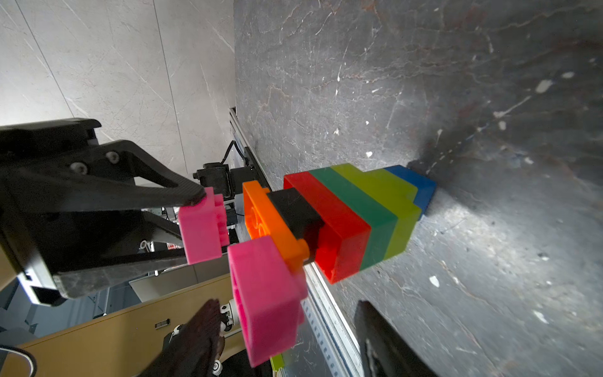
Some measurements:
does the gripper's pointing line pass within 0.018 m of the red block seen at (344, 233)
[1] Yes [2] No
2
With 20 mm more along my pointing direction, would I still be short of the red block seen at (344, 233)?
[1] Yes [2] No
1
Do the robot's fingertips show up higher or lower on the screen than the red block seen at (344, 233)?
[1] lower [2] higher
1
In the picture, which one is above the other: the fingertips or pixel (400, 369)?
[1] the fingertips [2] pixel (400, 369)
1
